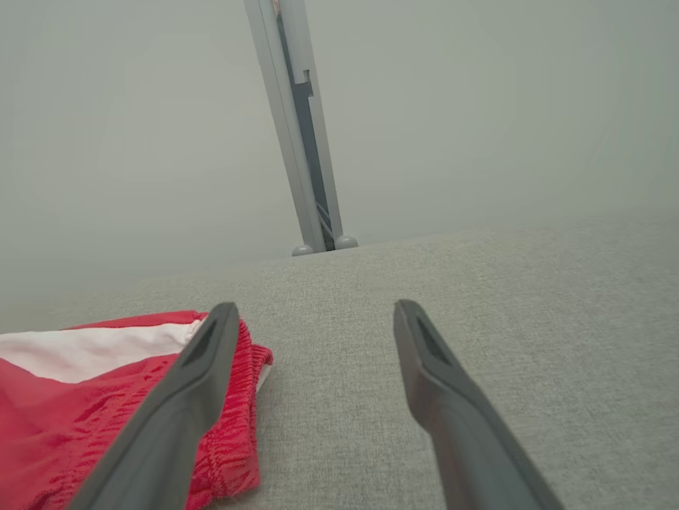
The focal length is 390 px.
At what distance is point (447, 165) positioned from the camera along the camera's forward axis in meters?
0.619

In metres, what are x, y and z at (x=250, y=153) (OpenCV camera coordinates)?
(-0.139, -0.156, 0.597)

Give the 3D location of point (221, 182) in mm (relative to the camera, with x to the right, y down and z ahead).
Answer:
(-190, -116, 613)

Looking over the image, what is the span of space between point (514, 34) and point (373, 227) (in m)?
0.327

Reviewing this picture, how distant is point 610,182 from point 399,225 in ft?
1.085

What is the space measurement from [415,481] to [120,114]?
0.621 meters

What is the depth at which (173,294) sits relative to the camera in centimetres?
32.7

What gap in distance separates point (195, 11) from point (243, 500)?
1.910ft

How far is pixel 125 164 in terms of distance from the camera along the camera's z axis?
590mm

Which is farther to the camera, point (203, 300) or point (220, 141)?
point (220, 141)

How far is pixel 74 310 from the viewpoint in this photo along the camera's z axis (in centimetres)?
33.2

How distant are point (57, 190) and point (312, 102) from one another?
437mm

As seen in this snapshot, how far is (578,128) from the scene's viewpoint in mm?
597

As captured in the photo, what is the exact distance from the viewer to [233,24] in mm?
525

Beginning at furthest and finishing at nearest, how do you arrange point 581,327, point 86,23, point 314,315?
1. point 86,23
2. point 314,315
3. point 581,327

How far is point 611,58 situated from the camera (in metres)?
0.556

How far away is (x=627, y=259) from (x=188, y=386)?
0.310m

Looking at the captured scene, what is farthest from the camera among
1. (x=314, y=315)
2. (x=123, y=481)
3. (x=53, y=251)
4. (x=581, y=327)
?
(x=53, y=251)

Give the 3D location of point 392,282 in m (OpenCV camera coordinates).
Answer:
(0.039, 0.021, 0.290)

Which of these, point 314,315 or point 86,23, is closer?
point 314,315

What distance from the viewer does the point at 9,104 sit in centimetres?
54.2

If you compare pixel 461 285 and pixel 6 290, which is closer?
pixel 461 285

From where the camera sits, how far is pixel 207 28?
525 millimetres
